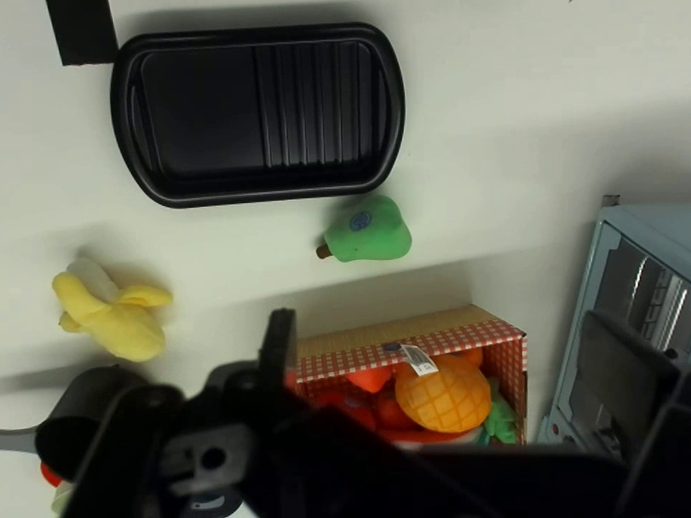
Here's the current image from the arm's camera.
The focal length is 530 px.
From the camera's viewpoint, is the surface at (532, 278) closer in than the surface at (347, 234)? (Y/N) N
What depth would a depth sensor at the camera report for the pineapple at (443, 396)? 51.0cm
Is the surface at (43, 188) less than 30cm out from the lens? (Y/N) N
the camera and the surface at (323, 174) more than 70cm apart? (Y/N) N
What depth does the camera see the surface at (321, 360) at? 54.8cm
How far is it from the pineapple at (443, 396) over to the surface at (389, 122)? 26.5cm
